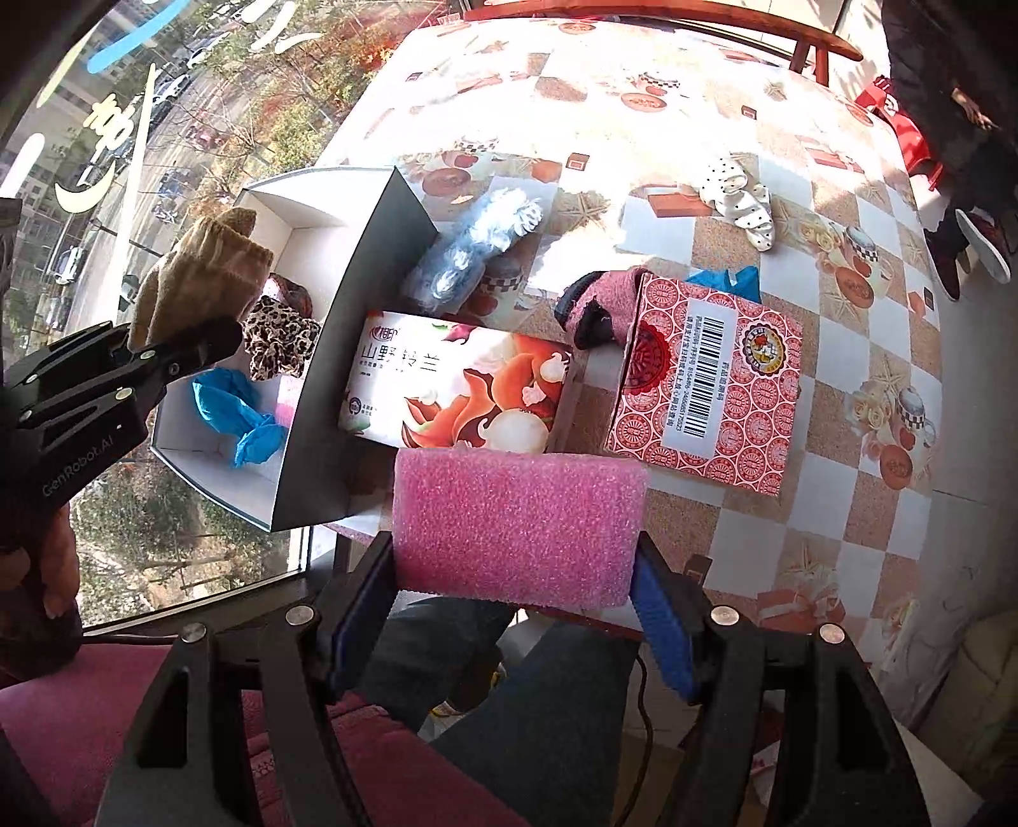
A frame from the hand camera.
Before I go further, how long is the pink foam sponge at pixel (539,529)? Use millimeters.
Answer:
Best guess, 67 millimetres.
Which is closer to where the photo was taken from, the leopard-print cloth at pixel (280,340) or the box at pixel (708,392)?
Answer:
The box is nearer.
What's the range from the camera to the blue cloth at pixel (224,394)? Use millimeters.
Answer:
302 millimetres, roughly.
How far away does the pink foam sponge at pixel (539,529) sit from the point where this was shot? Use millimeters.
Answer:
Looks like 101 millimetres.
